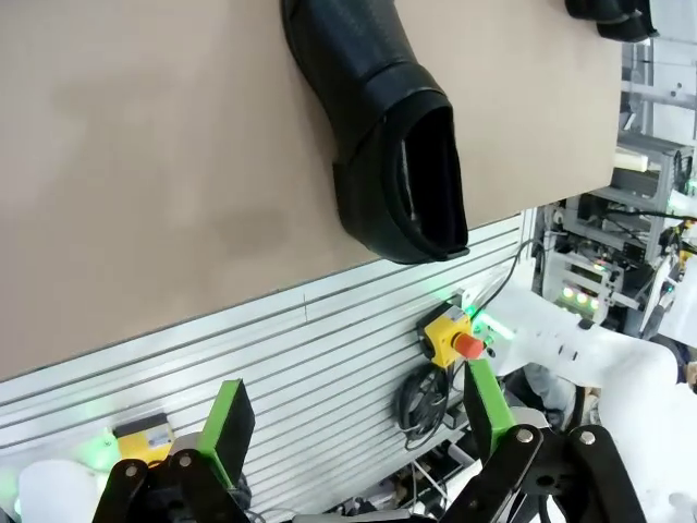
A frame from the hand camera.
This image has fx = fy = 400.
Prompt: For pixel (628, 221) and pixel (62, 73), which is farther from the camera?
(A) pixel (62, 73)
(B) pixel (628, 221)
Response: (B)

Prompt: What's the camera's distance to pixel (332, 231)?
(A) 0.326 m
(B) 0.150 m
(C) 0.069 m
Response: (A)

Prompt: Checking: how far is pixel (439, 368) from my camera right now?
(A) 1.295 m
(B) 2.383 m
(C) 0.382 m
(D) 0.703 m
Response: (D)

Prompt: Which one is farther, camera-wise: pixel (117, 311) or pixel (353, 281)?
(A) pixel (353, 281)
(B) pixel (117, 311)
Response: (A)

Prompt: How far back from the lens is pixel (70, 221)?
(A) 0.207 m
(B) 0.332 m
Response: (A)

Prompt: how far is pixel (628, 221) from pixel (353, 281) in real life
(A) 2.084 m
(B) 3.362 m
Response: (A)

